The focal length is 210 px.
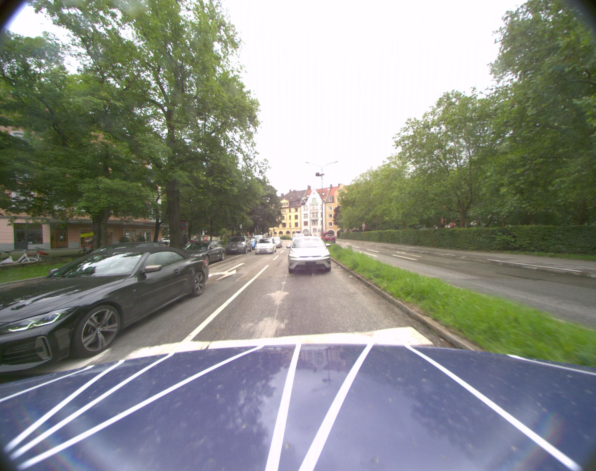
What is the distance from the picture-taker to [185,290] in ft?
16.8

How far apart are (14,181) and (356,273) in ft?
64.2

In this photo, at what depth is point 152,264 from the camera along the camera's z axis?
4.76 metres

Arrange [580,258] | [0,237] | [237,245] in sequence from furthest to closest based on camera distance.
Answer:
1. [0,237]
2. [237,245]
3. [580,258]

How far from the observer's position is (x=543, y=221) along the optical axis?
1480 inches

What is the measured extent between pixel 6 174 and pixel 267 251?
15.9 m

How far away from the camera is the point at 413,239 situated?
24.5 m

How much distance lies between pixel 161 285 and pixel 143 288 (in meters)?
0.40

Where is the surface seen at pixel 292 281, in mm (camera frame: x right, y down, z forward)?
(-204, 1718, 7913)

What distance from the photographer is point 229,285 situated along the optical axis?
24.8ft

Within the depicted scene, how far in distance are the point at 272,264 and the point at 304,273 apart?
148 inches

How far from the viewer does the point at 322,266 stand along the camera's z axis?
8.73 m

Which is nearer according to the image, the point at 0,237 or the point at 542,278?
the point at 542,278

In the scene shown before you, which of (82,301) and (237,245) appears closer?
(82,301)

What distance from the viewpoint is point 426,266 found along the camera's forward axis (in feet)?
37.2

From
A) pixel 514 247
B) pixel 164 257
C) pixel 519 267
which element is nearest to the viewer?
pixel 164 257

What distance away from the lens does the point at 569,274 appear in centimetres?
806

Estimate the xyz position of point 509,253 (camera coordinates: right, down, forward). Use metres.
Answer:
(14.28, 1.18, 14.20)

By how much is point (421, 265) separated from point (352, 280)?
6.28 m

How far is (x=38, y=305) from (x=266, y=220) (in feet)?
177

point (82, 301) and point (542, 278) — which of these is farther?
point (542, 278)

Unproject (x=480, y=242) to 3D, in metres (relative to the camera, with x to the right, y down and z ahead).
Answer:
(13.80, 0.55, 15.94)

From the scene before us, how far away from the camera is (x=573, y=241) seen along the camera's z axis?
11366 millimetres
